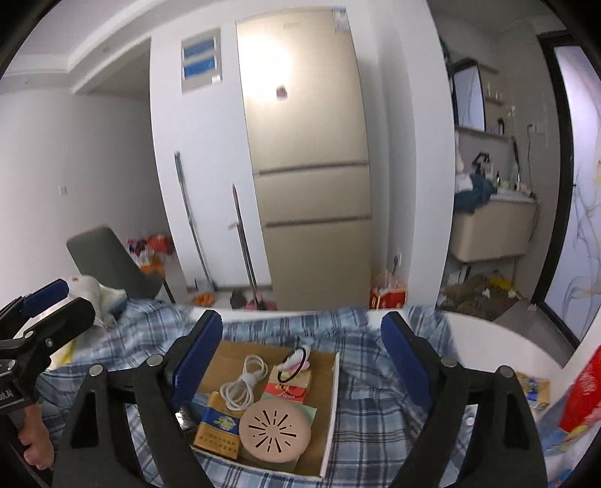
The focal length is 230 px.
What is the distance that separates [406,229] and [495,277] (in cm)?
127.9

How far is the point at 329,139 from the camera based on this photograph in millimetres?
899

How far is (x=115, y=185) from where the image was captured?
2154 mm

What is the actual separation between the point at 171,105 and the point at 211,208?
0.898 meters

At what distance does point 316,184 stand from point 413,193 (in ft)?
1.742

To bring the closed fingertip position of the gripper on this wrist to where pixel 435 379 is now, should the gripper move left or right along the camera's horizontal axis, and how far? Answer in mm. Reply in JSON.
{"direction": "right", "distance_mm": 48}

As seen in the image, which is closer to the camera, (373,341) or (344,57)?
(373,341)

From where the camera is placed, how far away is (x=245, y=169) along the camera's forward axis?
1472mm

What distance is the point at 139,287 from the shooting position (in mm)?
1006

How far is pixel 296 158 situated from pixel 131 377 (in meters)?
0.994

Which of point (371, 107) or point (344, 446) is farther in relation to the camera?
point (371, 107)

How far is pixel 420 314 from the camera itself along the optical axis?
1.241 ft

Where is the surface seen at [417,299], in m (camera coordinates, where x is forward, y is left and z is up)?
(1.306, -0.746, -0.310)

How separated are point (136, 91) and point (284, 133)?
3.035m

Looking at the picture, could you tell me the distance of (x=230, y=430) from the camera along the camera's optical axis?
207mm

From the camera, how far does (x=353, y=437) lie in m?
0.210

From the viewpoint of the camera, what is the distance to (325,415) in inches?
9.65

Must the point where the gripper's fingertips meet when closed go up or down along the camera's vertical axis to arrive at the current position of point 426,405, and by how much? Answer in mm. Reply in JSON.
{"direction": "down", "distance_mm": 19}

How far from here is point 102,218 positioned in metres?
2.005

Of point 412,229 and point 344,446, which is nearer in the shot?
point 344,446

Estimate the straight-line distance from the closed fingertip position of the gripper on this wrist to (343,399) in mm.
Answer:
225

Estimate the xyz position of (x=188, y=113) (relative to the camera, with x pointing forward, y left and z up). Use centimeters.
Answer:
(131.3, 79.7, 98.8)

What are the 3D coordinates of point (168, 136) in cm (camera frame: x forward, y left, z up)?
(138.5, 99.2, 86.8)

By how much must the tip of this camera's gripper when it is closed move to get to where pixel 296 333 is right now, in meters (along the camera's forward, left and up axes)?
(0.257, 0.005, -0.108)

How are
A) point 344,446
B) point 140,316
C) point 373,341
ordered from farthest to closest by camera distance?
point 140,316
point 373,341
point 344,446

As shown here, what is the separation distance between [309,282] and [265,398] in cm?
97.2

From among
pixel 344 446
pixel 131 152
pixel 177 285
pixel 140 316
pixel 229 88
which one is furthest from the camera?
pixel 131 152
